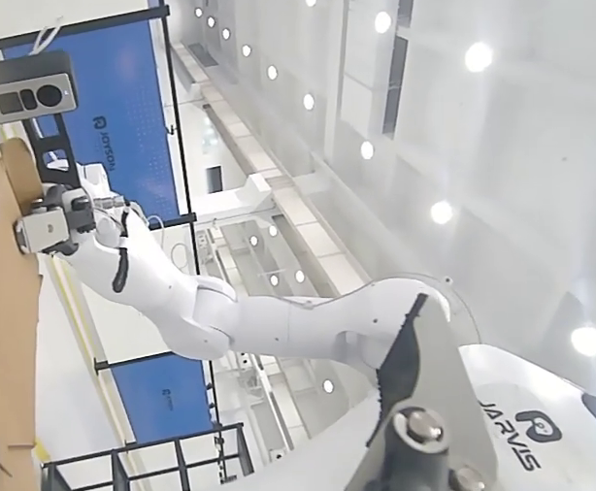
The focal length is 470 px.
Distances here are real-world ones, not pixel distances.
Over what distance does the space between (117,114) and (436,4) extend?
336.1 centimetres

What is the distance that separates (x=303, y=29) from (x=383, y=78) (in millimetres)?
1584

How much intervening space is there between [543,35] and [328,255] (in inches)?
128.77

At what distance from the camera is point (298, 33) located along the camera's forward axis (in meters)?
6.558

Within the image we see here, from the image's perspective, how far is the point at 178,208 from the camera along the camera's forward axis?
137.00 inches

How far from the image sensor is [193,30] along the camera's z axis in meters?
7.660

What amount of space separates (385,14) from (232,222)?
322.4 cm

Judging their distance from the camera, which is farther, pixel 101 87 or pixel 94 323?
pixel 94 323

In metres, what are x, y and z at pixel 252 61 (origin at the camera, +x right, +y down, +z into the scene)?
(-0.705, -2.916, 7.583)

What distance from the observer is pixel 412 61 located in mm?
5207

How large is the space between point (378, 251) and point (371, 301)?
18.230 ft

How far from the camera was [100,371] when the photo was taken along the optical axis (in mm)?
3855

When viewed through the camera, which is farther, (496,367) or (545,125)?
(545,125)

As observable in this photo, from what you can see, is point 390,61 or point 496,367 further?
point 390,61

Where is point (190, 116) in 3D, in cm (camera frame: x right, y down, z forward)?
(-156.3, -192.8, 688.9)

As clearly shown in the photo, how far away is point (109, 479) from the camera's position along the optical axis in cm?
259.3

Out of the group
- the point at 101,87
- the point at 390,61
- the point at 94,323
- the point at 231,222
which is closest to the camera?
the point at 101,87

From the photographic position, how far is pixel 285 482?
48.0 centimetres

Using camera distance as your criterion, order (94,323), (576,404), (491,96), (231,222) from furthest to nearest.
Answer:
(231,222) > (491,96) > (94,323) > (576,404)

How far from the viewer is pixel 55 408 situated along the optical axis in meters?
2.561

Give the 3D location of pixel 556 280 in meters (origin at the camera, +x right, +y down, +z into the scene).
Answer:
(2.169, 0.313, 4.576)

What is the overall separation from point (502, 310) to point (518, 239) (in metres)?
0.747

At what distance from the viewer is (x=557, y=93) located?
4.193 meters
